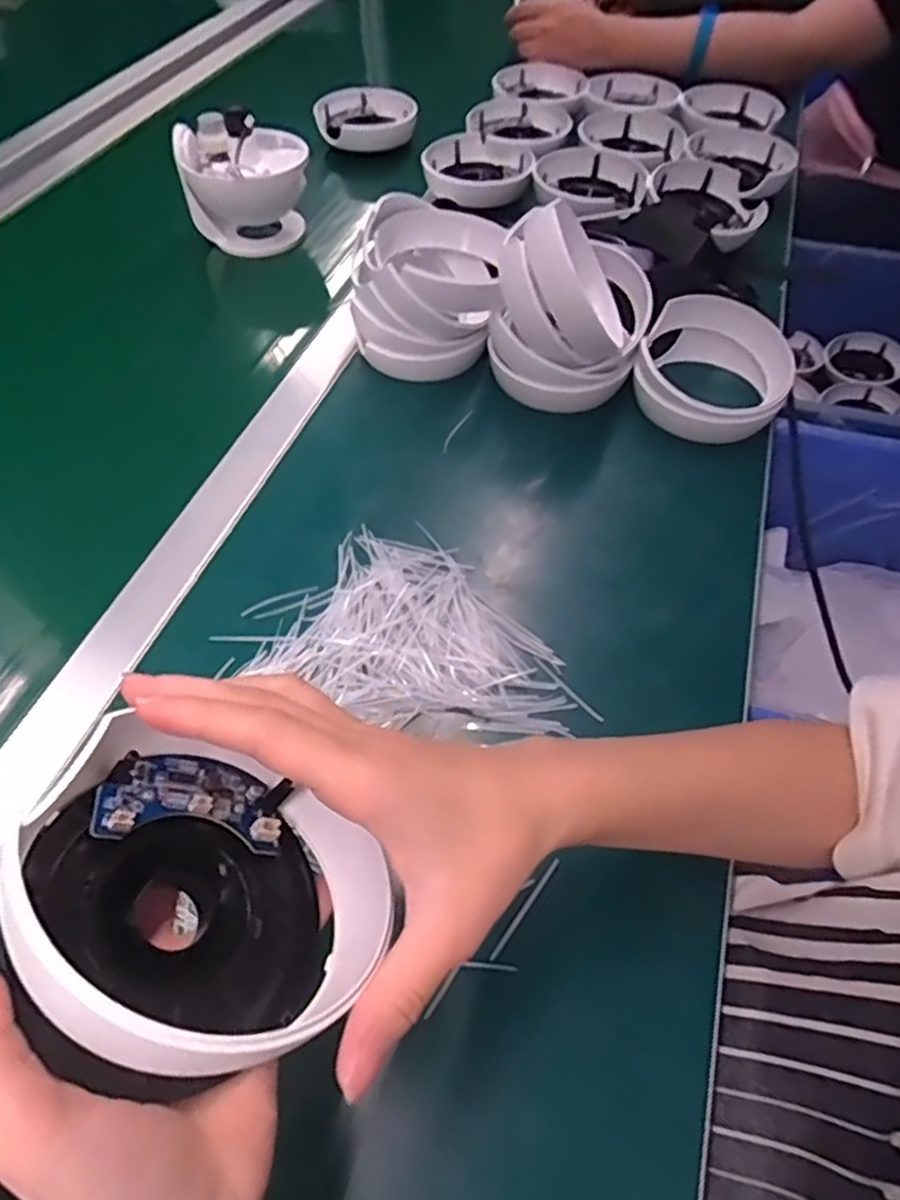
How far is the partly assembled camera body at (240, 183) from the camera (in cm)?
66.7
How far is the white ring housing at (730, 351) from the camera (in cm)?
54.3
